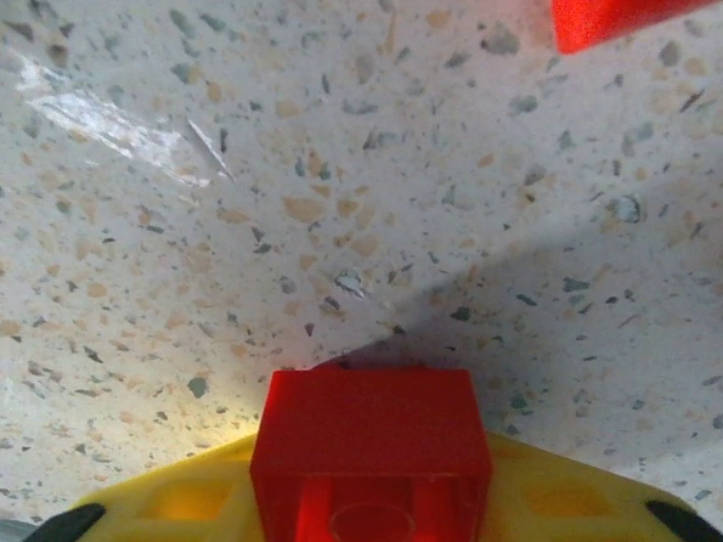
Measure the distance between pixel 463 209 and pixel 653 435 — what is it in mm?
63

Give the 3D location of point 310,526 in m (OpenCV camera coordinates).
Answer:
(-0.008, 0.040, 0.073)

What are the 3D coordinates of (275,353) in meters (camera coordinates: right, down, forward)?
(-0.015, 0.014, 0.081)

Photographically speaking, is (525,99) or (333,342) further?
(333,342)

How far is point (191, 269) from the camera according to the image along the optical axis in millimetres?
73

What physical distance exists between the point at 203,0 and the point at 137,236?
3.4cm

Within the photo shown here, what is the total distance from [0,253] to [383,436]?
0.07 m

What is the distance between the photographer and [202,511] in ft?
0.23

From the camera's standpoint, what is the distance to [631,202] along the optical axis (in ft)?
0.22

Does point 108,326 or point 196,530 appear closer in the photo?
point 196,530

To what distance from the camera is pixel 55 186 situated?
6.7cm

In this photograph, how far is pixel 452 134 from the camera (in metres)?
0.06

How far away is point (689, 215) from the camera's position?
0.07 metres

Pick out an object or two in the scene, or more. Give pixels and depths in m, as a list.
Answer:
- small red brick (368, 461): 0.066 m

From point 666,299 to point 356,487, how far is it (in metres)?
0.06

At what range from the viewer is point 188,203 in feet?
0.22

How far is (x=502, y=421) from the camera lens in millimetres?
89
